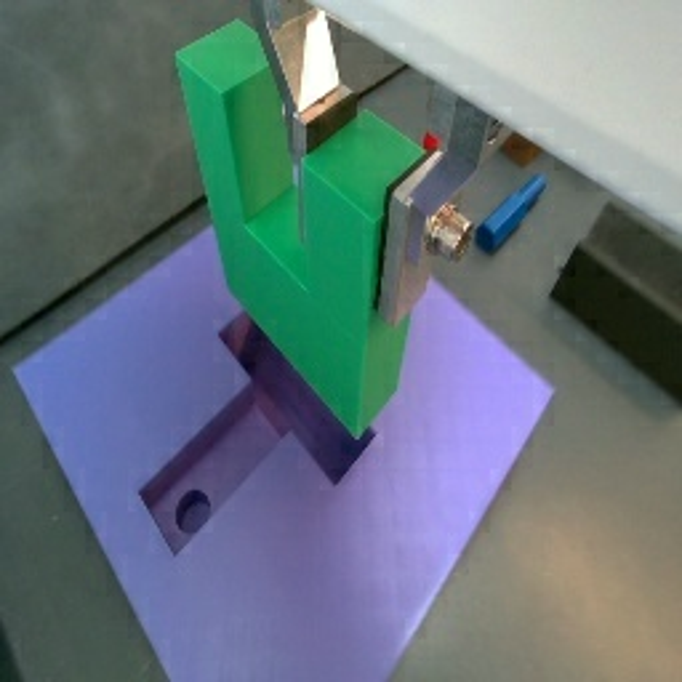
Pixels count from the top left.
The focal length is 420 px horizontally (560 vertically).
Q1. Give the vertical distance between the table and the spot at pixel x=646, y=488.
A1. It's 0.0cm up.

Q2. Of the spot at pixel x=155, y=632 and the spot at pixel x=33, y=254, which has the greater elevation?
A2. It's the spot at pixel x=155, y=632.

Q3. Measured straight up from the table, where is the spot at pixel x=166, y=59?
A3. Its height is 7.5cm.

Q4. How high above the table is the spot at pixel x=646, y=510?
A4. Its height is 0.0cm.

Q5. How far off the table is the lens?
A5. It's 26.2cm up.

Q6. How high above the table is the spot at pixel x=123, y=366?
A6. It's 5.3cm up.

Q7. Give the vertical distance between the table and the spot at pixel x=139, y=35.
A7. It's 9.0cm up.

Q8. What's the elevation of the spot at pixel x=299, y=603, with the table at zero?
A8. It's 5.2cm up.

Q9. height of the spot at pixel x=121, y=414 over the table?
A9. Its height is 5.3cm.

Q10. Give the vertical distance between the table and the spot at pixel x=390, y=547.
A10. Its height is 5.3cm.

